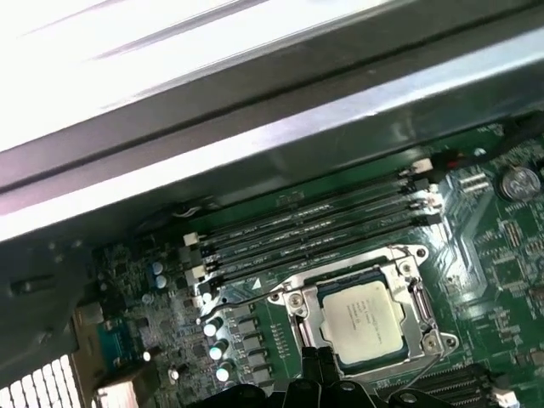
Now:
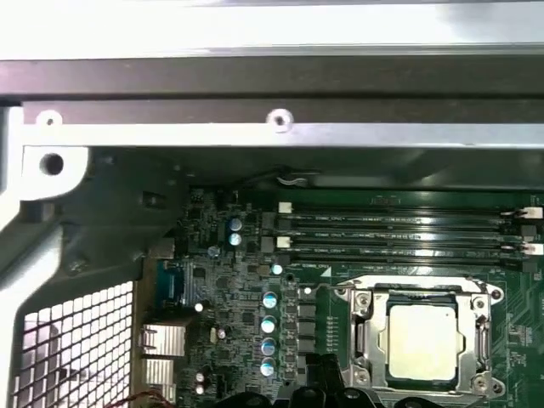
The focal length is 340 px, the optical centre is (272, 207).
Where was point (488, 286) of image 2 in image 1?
[410, 247]
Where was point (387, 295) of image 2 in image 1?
[315, 288]
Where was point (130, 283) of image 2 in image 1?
[65, 357]
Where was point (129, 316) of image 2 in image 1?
[73, 389]
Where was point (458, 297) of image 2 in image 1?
[383, 268]
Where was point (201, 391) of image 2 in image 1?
out of view
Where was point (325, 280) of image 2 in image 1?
[258, 292]
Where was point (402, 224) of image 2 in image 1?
[311, 216]
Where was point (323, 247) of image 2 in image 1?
[246, 262]
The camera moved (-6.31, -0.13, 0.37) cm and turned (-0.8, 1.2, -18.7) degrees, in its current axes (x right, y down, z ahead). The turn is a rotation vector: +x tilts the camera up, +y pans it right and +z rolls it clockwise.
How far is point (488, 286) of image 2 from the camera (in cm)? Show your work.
In image 1: (410, 247)
Lens distortion: small
Without the rotation = (410, 247) rotated by (0.8, -1.2, 18.7) degrees = (383, 283)
Disparity in x = 383 − 488 = -105 px
Pixels from centre = 383 − 272 = 111 px
Depth = (focal length × move right − pixels from centre × move ahead) ÷ disparity = (340 × (-6.31) − 111 × 0.37) ÷ (-105) = (-2145.4 − 41.07) ÷ (-105) = -2186.47 ÷ (-105) = 20.8 cm
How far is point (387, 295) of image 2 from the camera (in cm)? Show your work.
In image 1: (315, 288)
Lens distortion: small
Without the rotation = (315, 288) rotated by (0.8, -1.2, 18.7) degrees = (280, 291)
Disparity in x = 280 − 387 = -107 px
Pixels from centre = 280 − 272 = 8 px
Depth = (focal length × move right − pixels from centre × move ahead) ÷ disparity = (340 × (-6.31) − 8 × 0.37) ÷ (-107) = (-2145.4 − 2.96) ÷ (-107) = -2148.36 ÷ (-107) = 20.1 cm
